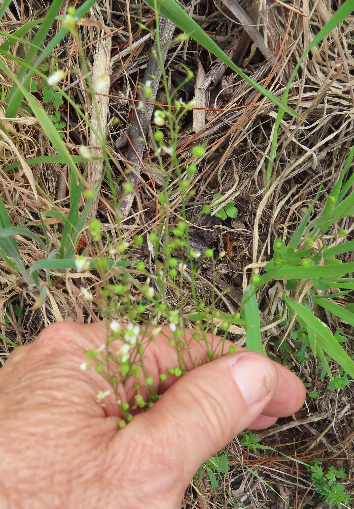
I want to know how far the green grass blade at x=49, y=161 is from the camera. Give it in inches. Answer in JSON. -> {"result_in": 10.0}
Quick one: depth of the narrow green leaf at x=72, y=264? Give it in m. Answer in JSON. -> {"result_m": 0.224}
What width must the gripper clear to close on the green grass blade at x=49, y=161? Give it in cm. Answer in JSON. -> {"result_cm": 0.5}
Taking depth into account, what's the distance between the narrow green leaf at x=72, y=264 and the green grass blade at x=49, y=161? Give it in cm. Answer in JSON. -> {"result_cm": 7.0}
